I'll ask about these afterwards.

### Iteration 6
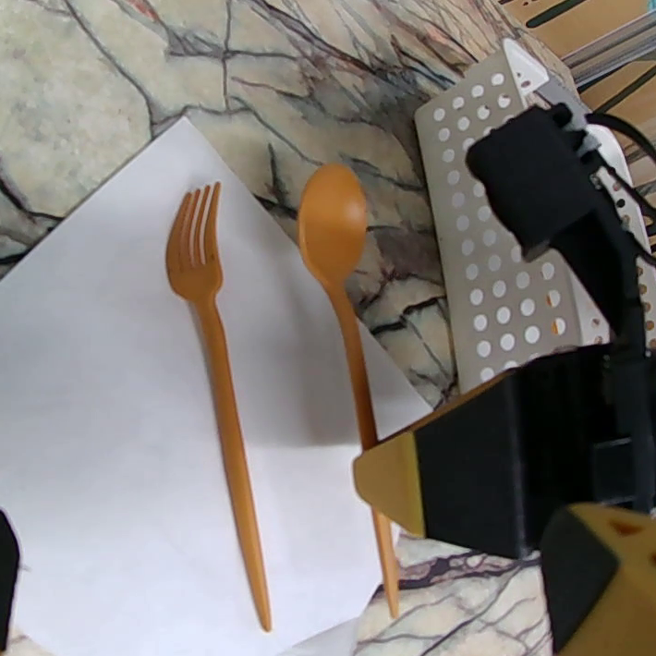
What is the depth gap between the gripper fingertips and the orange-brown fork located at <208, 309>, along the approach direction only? 131 mm more.
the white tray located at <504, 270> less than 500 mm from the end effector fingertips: Yes.
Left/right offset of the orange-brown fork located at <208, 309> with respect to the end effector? About 16 mm left.

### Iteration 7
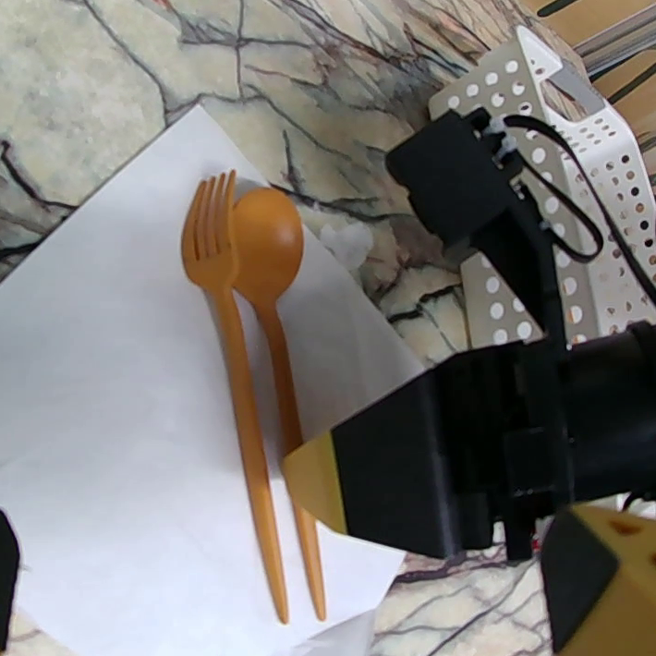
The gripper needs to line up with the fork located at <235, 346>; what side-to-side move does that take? Roughly 7 mm left.
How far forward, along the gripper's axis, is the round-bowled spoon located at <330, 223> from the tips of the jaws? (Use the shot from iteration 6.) Something like 138 mm.
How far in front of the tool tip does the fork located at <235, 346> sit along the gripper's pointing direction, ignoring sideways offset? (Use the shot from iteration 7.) Approx. 122 mm.
